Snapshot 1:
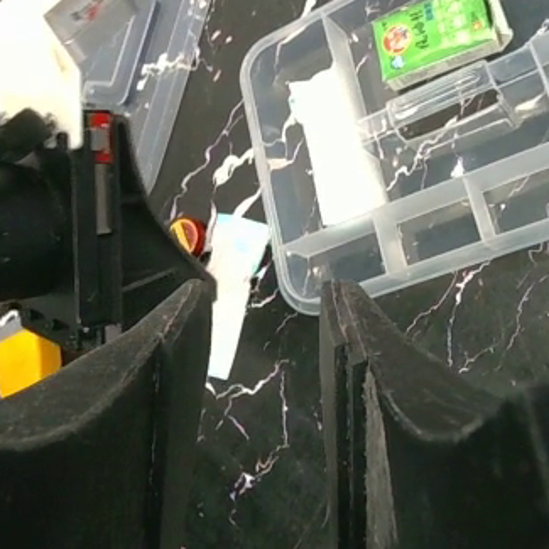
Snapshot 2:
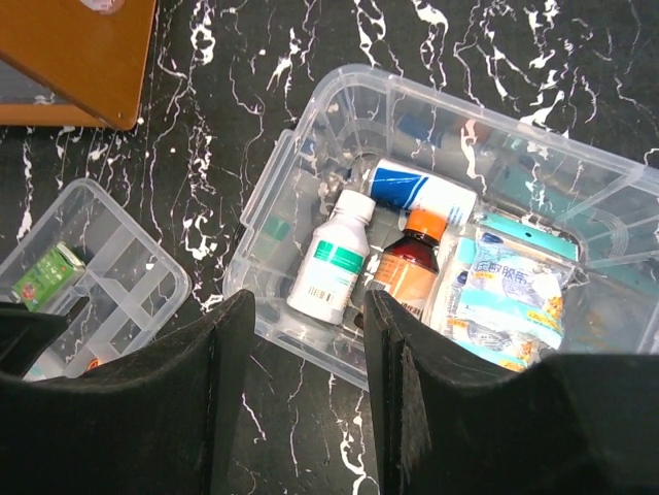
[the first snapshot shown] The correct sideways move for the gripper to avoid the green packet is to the left.
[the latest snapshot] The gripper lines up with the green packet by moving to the left.
